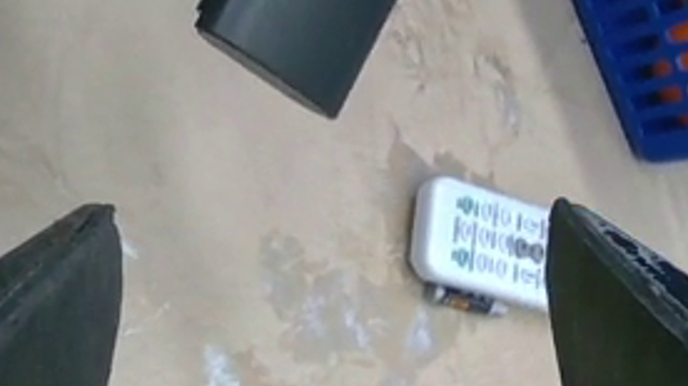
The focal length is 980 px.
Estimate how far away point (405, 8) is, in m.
0.50
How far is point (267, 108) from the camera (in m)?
0.44
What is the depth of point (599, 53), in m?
0.55
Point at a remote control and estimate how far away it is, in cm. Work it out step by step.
Location: (479, 240)
Edges: (472, 294), (496, 192)
Span in the image = √((496 − 472)² + (294 − 192)²) = 105 px
Real span ≈ 5.0 cm
Depth = focal length × real span ÷ span in the image = 980 × 5.0 ÷ 105 = 46.7 cm
